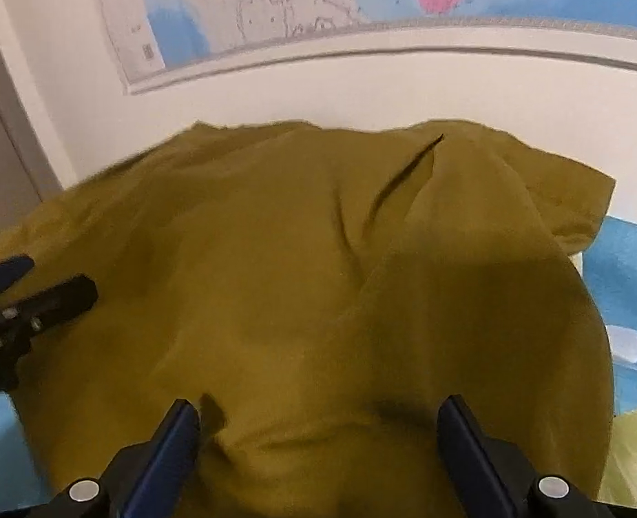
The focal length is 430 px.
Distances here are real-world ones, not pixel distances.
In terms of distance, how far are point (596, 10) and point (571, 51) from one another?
28 millimetres

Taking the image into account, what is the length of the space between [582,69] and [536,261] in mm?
121

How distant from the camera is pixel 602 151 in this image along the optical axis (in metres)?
0.188

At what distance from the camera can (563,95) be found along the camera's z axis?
0.188 m

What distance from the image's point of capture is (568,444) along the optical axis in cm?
10.0

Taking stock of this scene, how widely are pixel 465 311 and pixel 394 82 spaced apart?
0.187m

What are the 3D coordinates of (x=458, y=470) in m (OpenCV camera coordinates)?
(0.034, 0.049, 0.088)

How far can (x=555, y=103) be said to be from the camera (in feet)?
0.640

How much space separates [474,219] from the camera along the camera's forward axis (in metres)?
0.152

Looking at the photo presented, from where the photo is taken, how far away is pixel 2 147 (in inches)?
37.09

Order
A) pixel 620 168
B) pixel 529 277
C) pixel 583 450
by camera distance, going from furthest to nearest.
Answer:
pixel 620 168 > pixel 529 277 > pixel 583 450

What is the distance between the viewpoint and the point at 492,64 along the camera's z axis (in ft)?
0.686

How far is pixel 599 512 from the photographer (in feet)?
0.198

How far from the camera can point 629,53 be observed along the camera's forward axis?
146mm

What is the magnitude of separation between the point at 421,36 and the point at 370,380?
208mm

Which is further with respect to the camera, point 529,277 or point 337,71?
point 337,71

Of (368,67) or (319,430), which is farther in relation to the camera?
(368,67)

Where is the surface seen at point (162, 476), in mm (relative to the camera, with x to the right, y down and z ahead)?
(-34, 46, 79)

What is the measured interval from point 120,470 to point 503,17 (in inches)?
9.79

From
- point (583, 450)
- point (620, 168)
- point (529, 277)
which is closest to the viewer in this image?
point (583, 450)

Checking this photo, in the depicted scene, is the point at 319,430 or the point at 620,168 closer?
the point at 319,430

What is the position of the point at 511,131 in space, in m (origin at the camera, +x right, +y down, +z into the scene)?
(0.112, -0.077, 0.225)

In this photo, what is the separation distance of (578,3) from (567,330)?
0.159 metres
